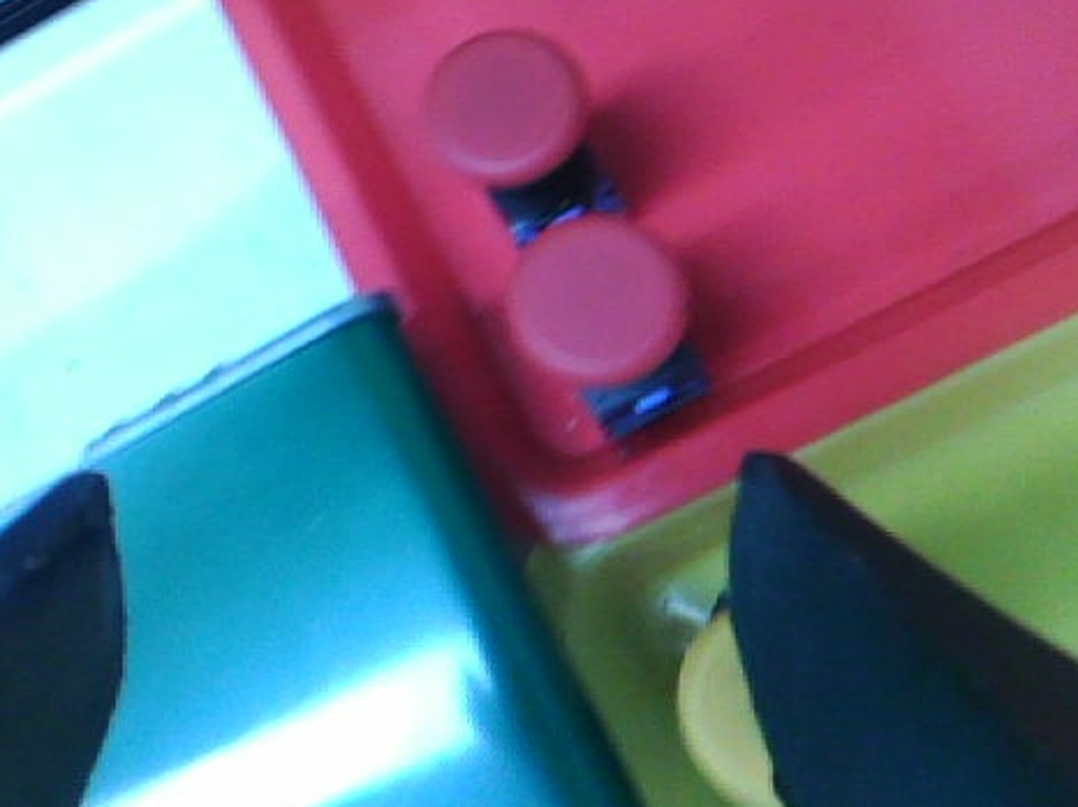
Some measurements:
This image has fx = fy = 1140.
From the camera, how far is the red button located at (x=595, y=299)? 236 millimeters
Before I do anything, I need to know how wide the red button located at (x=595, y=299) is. 36 millimeters
